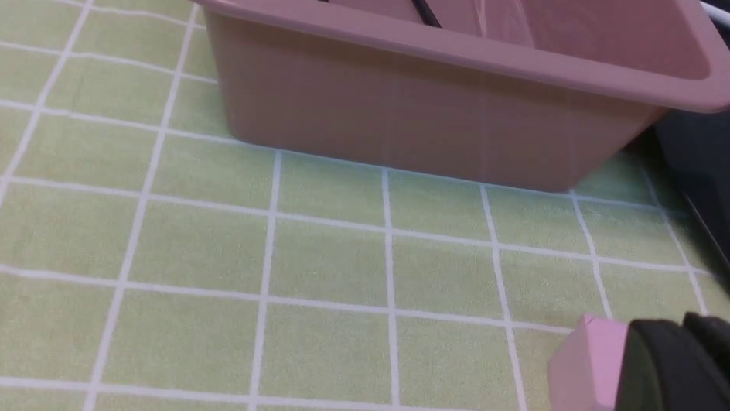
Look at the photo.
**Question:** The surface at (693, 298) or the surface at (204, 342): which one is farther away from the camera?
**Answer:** The surface at (693, 298).

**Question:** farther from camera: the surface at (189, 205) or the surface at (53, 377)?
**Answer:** The surface at (189, 205).

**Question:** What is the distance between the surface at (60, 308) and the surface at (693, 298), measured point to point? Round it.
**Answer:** 10 inches.

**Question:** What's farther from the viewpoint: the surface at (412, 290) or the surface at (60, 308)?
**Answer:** The surface at (412, 290).

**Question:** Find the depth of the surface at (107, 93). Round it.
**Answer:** 12 inches.

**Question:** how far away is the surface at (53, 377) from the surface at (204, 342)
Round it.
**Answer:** 2 inches.

